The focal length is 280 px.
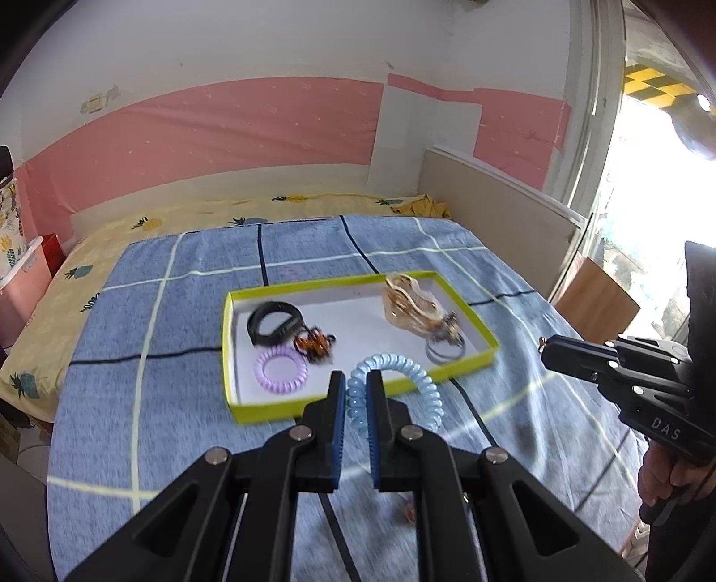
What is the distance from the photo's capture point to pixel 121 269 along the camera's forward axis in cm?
34.9

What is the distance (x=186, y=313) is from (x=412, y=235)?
427 millimetres

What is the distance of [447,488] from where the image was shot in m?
0.055

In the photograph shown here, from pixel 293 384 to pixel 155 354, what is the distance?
6.50 inches

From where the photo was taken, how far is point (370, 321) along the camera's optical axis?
327 millimetres

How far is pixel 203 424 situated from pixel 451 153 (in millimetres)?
1422

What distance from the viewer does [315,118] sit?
107.3 cm

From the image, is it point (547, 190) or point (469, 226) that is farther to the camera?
point (469, 226)

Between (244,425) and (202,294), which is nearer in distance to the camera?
(244,425)

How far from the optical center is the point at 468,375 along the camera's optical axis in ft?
0.908

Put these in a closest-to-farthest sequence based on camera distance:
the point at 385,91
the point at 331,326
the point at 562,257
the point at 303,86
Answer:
the point at 331,326 < the point at 562,257 < the point at 303,86 < the point at 385,91

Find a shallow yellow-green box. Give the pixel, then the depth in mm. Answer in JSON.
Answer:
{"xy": [475, 316], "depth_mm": 311}

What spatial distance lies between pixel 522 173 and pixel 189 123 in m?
1.446

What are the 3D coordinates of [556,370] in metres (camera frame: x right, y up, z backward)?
(0.126, -0.039, -0.134)

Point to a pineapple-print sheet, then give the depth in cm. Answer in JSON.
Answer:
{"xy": [134, 228], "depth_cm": 97.5}

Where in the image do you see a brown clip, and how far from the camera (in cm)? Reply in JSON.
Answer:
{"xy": [316, 345], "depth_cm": 26.1}

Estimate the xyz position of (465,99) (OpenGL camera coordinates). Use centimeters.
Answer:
(54.4, 102.4, -98.0)

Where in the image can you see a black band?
[273,327]

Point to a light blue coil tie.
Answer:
(425, 385)

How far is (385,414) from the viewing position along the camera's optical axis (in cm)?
8.9

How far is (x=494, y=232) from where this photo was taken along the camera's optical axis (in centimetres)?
98.6

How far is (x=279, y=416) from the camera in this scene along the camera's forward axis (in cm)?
21.1

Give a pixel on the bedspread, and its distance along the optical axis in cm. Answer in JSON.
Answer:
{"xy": [157, 403], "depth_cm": 20.2}
